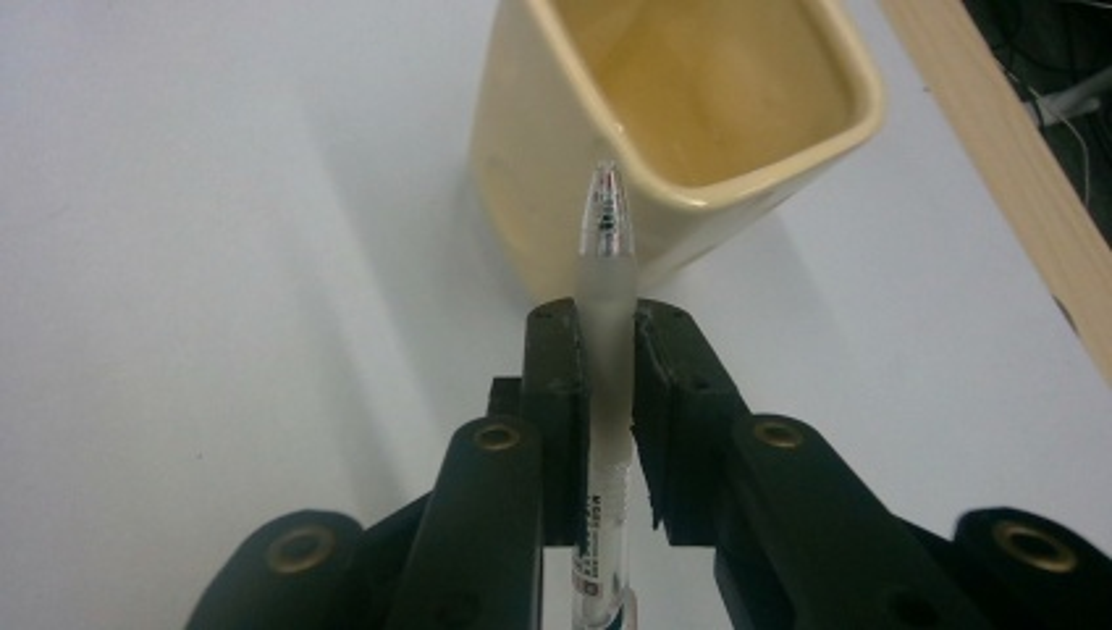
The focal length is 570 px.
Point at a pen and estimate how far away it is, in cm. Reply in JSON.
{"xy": [607, 263], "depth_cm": 9.3}
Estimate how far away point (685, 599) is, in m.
0.210
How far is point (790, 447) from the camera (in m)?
0.068
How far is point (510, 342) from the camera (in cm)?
22.0
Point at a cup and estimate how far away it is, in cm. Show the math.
Position in the image: (719, 93)
Edge pixels: (470, 150), (848, 150)
Apparent span = 848 - 470 = 378 px
True span ~ 11.6 cm
Distance = focal length * true span / apparent span = 570 * 11.6 / 378 = 17.5 cm
